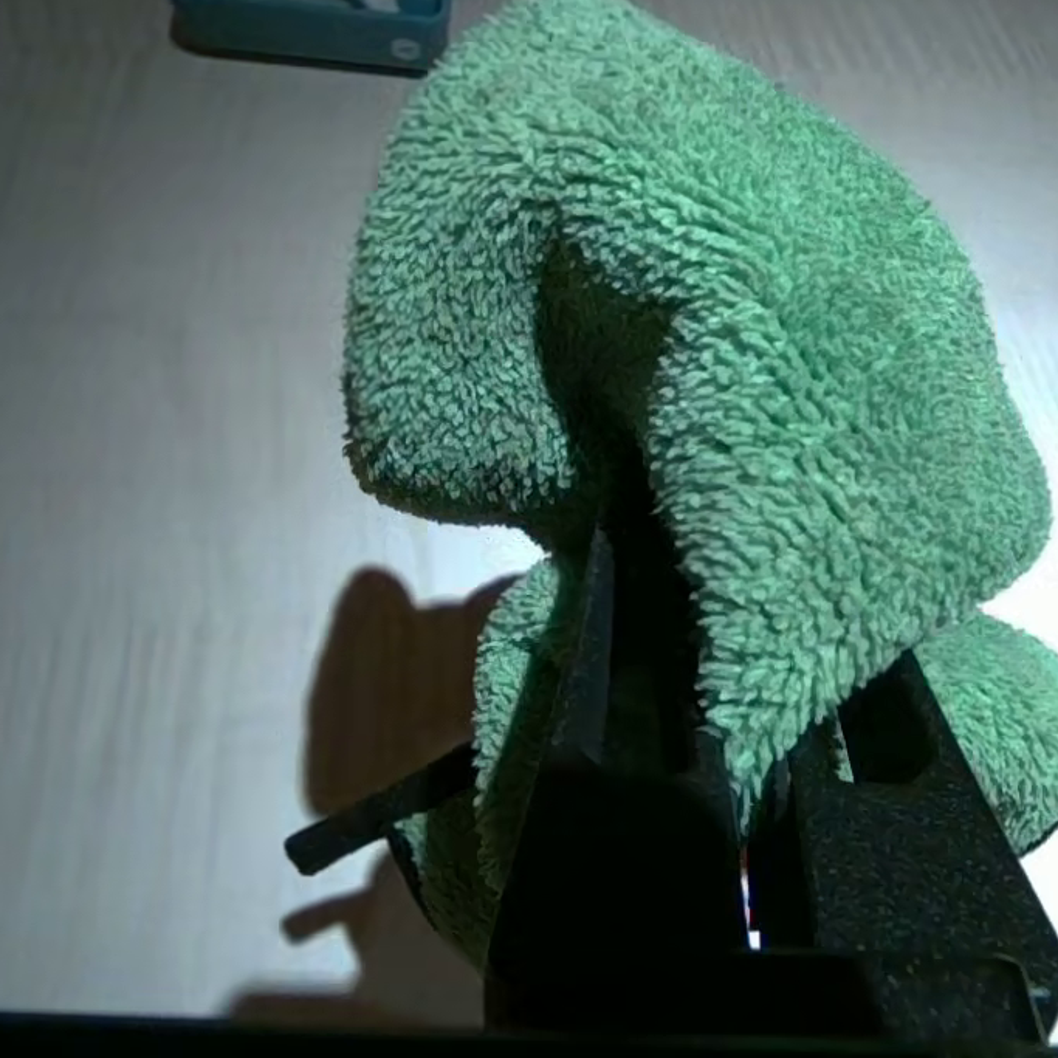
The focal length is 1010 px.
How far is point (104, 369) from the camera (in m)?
0.386
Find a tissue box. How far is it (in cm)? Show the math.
Pixel: (319, 30)
Edges: (175, 7), (449, 7)
Span in the image = 449 - 175 = 274 px
Actual span ≈ 11.8 cm
Depth = focal length · actual span / span in the image = 1010 · 11.8 / 274 = 43.5 cm
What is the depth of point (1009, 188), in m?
0.490
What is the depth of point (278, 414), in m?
0.390
